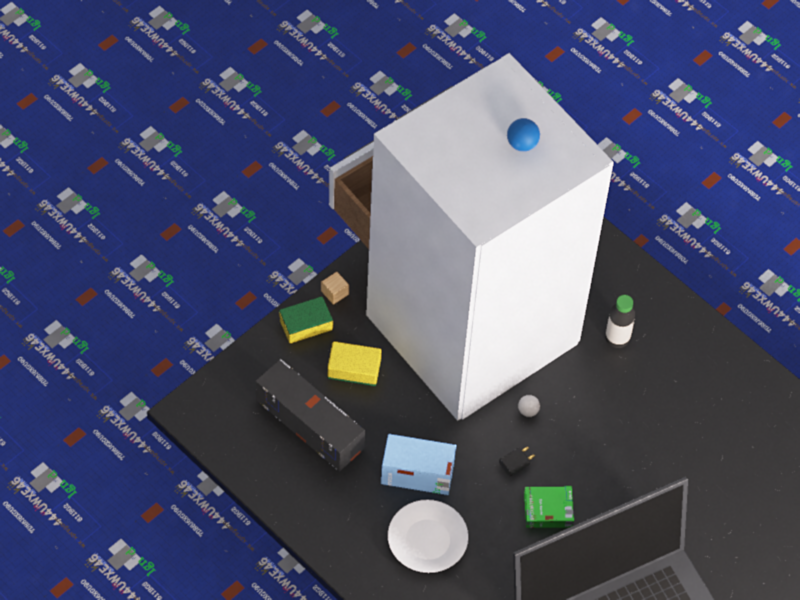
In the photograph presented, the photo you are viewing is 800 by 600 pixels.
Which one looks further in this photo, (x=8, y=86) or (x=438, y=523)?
(x=8, y=86)

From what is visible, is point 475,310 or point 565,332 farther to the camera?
point 565,332

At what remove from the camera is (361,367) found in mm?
4590

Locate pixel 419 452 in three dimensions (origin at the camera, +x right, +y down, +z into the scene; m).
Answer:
(0.035, 0.276, 4.460)

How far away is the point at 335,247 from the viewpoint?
558.3 centimetres

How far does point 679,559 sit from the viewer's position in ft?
14.553

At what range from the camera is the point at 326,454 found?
14.795 feet

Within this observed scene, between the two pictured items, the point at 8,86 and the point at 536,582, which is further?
the point at 8,86

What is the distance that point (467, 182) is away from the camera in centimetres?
414.3

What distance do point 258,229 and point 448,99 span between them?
143.9 centimetres

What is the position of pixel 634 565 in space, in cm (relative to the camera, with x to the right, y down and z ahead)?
(41.9, 47.5, 440.5)

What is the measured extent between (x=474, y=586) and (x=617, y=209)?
1493mm

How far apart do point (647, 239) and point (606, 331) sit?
3.242ft

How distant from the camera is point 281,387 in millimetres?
4524

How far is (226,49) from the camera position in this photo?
230.90 inches

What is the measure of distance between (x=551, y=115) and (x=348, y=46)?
1728 mm

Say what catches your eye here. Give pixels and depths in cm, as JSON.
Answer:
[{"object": "ball", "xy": [529, 406], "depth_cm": 456.2}, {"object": "box", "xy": [548, 507], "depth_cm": 446.5}]

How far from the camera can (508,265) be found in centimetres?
420.3
